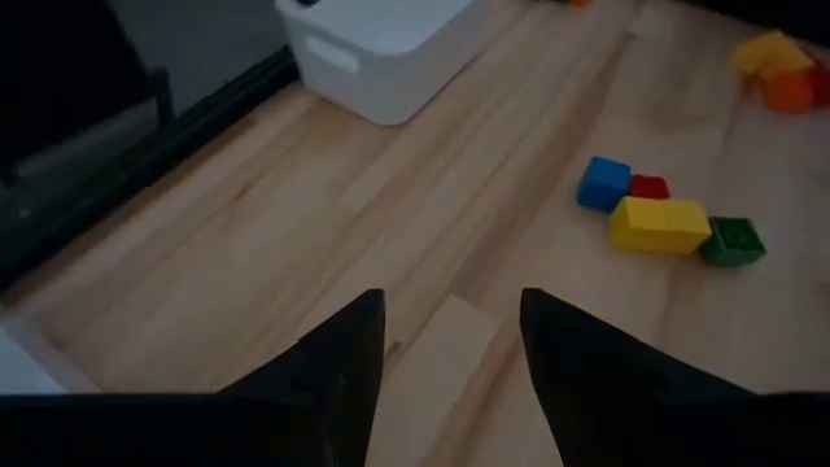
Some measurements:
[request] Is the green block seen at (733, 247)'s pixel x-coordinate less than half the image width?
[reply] no
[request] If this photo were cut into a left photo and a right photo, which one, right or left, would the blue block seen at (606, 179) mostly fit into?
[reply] right
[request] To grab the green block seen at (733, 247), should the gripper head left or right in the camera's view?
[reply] right
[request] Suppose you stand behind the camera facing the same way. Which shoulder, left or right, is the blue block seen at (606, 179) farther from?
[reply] left
